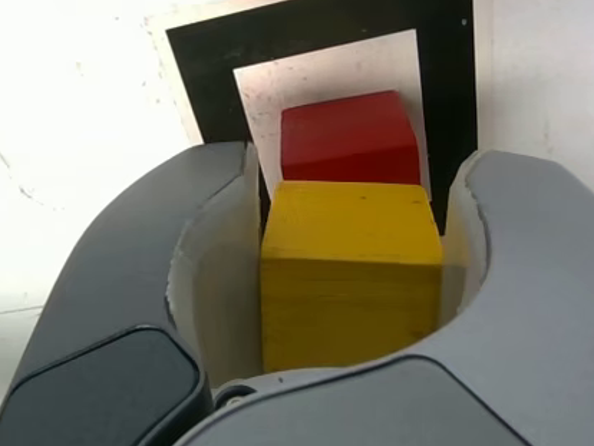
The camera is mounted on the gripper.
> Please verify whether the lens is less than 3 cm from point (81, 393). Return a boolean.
false
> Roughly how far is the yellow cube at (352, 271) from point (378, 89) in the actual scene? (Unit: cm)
9.4
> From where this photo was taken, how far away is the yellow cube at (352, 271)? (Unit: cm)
11.9
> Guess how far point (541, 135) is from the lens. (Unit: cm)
20.6
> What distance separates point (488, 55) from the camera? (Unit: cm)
18.7
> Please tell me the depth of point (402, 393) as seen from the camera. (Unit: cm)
6.0
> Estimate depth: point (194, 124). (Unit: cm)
20.0
